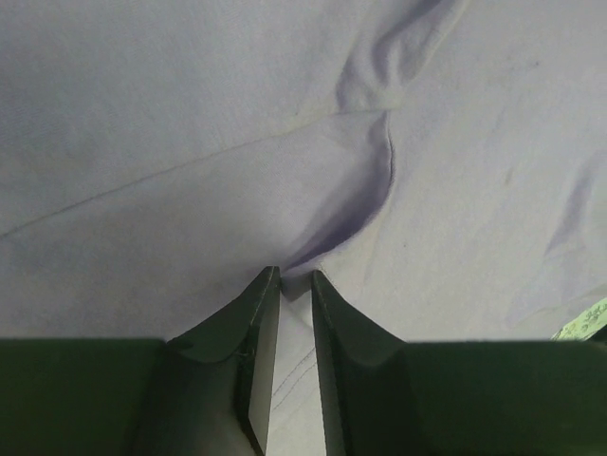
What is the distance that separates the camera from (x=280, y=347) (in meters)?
0.179

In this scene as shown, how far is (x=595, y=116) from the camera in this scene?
0.218 m

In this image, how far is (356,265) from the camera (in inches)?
7.00

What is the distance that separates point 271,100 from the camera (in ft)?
0.408

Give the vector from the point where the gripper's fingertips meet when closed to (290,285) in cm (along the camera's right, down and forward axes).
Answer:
(-0.1, 0.6, 1.6)

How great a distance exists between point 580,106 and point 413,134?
123 mm

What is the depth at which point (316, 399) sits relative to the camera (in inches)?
8.22

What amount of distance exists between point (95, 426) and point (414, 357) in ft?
0.088

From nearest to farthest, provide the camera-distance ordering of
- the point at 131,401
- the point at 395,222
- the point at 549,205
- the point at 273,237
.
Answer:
the point at 131,401 < the point at 273,237 < the point at 395,222 < the point at 549,205

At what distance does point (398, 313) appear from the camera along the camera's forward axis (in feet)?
0.690

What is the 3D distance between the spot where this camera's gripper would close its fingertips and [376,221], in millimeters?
50

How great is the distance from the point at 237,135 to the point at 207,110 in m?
0.013

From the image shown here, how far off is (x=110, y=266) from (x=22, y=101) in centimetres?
5.5

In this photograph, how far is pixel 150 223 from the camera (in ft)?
0.408

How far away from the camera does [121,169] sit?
0.372 ft

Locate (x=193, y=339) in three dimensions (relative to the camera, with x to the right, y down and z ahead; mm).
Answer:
(-22, 23, 78)

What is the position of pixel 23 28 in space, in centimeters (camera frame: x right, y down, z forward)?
(-6.7, -5.0, 9.1)

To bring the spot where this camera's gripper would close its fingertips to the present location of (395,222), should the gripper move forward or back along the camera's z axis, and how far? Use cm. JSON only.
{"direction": "forward", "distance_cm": 2.9}

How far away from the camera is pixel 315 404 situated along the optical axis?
210 millimetres

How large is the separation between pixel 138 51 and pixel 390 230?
127mm

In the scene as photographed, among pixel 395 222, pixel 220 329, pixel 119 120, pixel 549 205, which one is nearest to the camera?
pixel 220 329

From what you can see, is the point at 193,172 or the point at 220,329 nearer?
the point at 220,329

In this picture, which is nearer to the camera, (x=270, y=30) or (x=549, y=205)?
(x=270, y=30)

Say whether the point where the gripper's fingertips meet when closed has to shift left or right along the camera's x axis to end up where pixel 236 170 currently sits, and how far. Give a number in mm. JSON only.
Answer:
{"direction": "left", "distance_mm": 19}

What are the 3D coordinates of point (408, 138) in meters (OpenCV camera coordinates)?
(0.049, -0.040, 0.161)

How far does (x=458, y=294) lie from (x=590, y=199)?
119 mm

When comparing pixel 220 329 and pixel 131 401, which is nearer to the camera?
pixel 131 401
